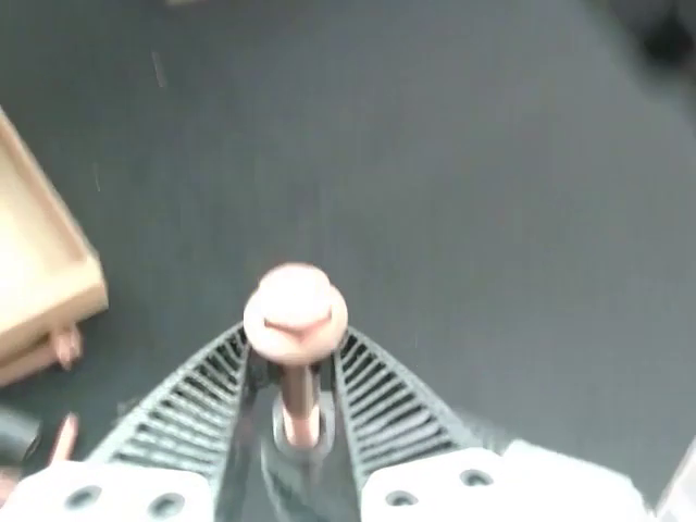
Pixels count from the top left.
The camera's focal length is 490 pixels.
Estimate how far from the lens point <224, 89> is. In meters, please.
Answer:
The depth is 0.325 meters.
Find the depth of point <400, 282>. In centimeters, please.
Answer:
I'd say 32.0 centimeters.
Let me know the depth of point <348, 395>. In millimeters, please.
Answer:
Estimated at 99 millimeters.
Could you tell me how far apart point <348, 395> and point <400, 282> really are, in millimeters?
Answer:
Around 225 millimeters, point to point.
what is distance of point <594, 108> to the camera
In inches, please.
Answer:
Roughly 17.6 inches.
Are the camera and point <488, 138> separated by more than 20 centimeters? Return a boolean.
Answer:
true
